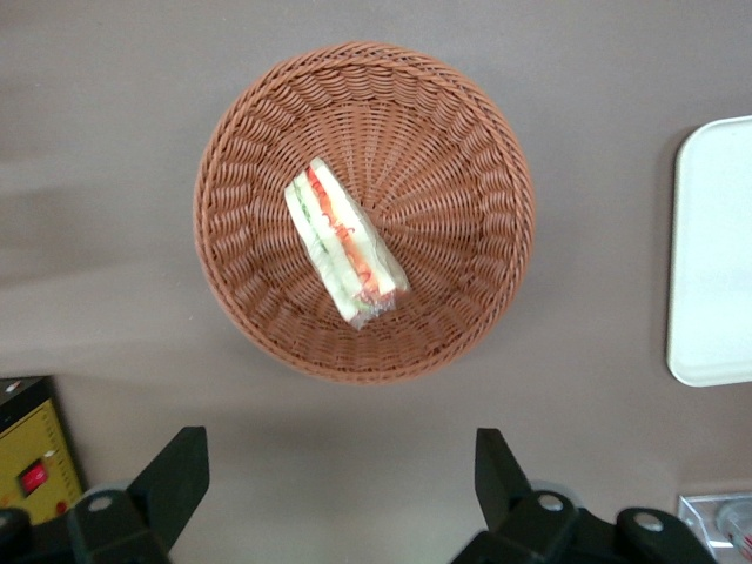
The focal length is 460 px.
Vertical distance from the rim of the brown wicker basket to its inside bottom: 4.3 cm
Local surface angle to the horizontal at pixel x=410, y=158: 8°
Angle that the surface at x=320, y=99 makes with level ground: 61°
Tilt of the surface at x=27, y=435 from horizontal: 90°
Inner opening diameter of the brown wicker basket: 27.4 cm
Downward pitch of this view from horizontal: 74°
